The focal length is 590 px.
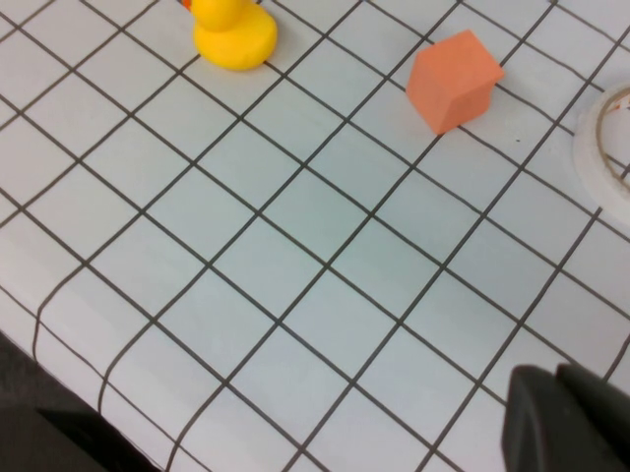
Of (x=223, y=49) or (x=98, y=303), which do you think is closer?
(x=98, y=303)

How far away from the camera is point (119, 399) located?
295mm

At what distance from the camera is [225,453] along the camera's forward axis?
11.01 inches

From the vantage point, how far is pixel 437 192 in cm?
33.6

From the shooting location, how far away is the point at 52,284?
1.002 ft

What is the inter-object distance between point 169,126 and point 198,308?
0.112m

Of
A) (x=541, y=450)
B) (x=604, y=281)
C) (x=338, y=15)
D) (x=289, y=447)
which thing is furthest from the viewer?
(x=338, y=15)

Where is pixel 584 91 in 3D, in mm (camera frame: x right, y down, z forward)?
(169, -93, 367)

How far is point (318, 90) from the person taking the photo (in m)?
0.360

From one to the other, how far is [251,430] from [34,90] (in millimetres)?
229

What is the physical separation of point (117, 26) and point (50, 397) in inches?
31.00

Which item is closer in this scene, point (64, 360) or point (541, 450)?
point (541, 450)

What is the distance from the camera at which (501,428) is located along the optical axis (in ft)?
0.947

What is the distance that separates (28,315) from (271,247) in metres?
0.129

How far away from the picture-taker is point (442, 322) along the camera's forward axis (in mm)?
307

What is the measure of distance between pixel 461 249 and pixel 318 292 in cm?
8.2

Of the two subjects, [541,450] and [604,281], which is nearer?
[541,450]

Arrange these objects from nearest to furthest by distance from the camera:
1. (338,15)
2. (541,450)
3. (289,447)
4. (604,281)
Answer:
(541,450)
(289,447)
(604,281)
(338,15)

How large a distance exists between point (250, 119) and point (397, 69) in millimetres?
97

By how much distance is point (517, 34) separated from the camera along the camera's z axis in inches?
14.97

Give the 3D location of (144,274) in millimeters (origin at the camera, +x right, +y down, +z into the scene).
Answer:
(-84, 17, 308)

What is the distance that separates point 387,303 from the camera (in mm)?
309

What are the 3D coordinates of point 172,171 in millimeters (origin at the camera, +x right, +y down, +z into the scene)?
(-75, -40, 334)
